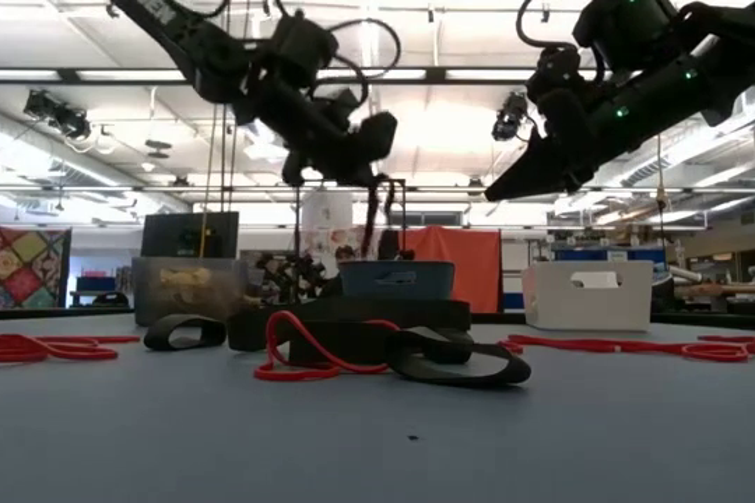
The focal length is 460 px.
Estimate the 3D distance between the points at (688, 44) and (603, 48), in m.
0.069
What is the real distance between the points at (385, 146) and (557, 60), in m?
0.201
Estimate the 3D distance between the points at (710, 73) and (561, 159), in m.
0.135
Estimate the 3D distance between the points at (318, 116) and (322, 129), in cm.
1.5
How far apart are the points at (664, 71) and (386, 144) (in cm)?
27.6
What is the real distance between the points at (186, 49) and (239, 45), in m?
0.053
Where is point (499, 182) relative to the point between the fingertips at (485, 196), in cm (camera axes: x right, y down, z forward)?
1.0, -1.2, -1.5
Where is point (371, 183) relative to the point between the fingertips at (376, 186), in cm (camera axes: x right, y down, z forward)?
-0.7, 0.0, -2.4
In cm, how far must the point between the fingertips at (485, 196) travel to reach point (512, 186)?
3.1
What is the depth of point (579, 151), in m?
0.347
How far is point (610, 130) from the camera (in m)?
0.400
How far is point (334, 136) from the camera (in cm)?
55.9
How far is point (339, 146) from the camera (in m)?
0.564
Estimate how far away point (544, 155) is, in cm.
41.0
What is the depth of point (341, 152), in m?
0.570
